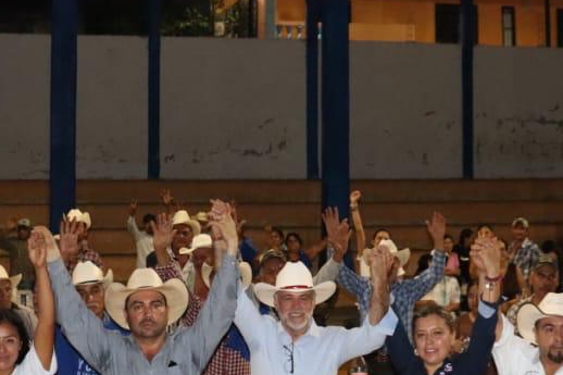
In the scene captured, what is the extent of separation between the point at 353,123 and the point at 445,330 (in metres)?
18.3

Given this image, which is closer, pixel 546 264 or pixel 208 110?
pixel 546 264

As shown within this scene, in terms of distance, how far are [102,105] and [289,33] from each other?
5968 mm

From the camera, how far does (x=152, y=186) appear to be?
833 inches

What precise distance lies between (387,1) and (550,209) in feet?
23.0

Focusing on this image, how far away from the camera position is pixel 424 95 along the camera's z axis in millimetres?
23341

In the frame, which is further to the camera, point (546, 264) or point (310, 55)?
point (310, 55)

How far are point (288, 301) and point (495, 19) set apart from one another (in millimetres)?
23291

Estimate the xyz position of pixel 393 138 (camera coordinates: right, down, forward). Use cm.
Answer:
(215, -94, 2322)

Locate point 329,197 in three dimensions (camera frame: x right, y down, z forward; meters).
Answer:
(0.69, 0.14, 17.41)

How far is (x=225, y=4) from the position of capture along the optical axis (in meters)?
24.3

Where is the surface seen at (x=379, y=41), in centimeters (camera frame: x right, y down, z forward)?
(188, -279, 2316)

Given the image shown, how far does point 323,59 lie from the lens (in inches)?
691

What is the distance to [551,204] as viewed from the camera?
73.9 ft

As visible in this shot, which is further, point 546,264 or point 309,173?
point 309,173

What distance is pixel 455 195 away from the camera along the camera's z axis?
73.3ft

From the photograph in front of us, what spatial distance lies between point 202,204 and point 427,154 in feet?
16.1

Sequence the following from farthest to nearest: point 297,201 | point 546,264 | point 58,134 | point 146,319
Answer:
point 297,201 > point 58,134 > point 546,264 > point 146,319

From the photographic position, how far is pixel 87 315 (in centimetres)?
473

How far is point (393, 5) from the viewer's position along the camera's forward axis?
27.1 m

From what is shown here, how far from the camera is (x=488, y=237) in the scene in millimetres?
4735

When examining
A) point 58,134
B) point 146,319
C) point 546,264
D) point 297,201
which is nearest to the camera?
point 146,319

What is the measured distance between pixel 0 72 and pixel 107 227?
400cm
